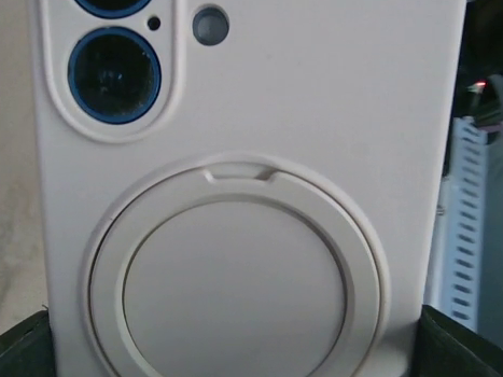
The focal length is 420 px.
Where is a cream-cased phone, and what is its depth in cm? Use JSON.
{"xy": [245, 80], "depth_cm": 6.9}
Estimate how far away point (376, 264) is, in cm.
7.6
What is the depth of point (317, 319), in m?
0.079
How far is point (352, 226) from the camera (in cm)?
7.3
